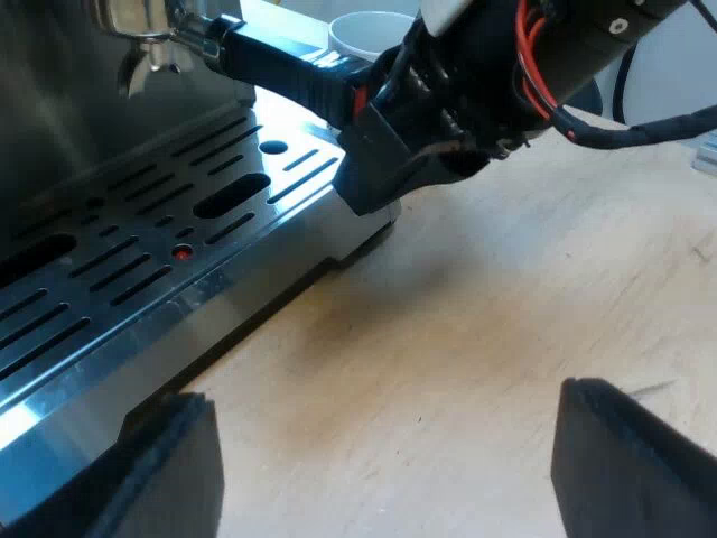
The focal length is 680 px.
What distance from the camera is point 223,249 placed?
0.360 meters

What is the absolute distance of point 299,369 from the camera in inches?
14.79

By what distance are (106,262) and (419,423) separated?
17.9 cm

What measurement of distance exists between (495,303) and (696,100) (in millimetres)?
1085

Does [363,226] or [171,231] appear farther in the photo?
[363,226]

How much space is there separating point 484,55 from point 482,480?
0.195 metres

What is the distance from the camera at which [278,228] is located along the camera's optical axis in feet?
1.238

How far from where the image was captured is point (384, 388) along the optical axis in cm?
37.0

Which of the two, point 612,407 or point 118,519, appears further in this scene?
point 612,407

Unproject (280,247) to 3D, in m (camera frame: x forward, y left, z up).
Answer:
(0.376, 0.048, 0.022)

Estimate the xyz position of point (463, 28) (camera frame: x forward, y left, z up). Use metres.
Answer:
(0.262, -0.036, 0.099)

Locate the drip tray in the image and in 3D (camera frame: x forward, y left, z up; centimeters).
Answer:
(134, 257), at (35.1, 12.0, 1.5)

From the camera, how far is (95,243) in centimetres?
35.7

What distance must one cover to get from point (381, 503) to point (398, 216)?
0.755 feet

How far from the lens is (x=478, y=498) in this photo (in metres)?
0.323

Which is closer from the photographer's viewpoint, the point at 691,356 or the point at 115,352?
the point at 115,352

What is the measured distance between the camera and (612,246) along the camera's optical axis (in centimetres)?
48.0

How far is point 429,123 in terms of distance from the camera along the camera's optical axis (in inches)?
10.70

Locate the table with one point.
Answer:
(482, 325)
